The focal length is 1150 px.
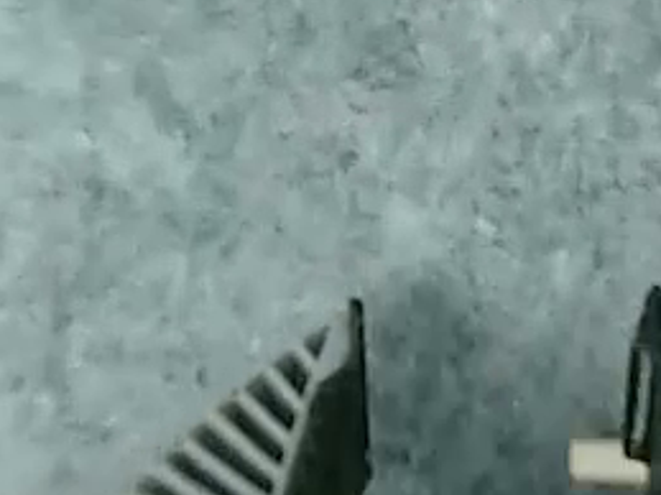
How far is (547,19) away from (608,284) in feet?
0.102

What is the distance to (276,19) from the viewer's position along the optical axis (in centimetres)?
13.1

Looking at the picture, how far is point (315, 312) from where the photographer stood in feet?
0.434

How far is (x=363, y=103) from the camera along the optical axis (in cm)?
13.1

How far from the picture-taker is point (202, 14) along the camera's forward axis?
132 millimetres

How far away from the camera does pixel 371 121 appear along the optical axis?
0.131 meters

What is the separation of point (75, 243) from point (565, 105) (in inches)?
2.26

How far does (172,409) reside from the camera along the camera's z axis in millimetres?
134

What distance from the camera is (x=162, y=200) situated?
0.133 metres

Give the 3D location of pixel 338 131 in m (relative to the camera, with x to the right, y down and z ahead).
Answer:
(0.001, -0.013, 0.131)

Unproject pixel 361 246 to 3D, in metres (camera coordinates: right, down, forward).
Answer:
(0.003, 0.000, 0.131)

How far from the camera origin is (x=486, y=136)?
12.9 cm

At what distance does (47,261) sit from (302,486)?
1.89 inches

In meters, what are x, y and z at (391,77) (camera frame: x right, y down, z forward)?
(0.007, -0.019, 0.130)

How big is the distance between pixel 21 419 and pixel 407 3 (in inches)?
2.50

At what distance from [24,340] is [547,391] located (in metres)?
0.059

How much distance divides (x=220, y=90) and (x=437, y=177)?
0.026m

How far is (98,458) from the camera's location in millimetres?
135
